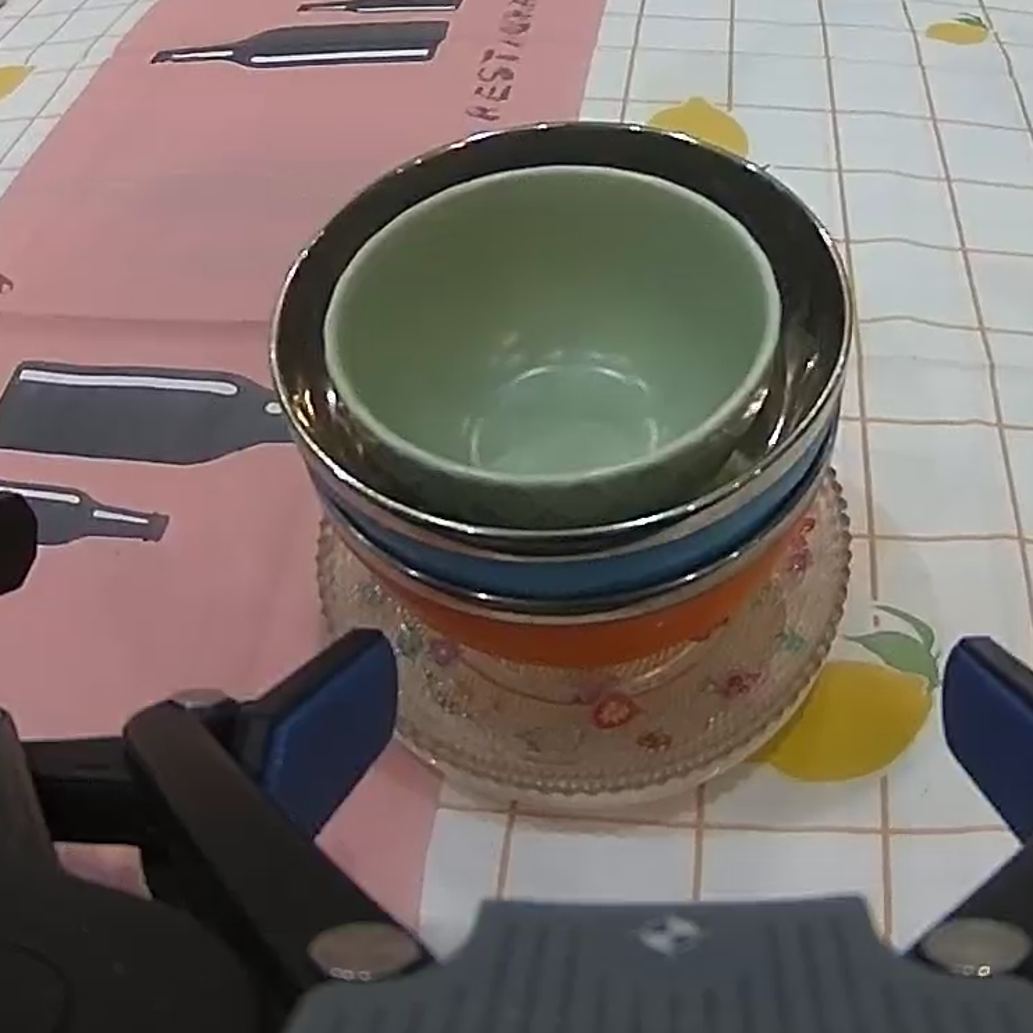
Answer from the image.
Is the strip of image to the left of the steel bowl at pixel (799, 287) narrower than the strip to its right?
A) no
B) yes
A
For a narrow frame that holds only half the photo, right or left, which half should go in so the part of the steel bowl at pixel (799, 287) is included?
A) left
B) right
B
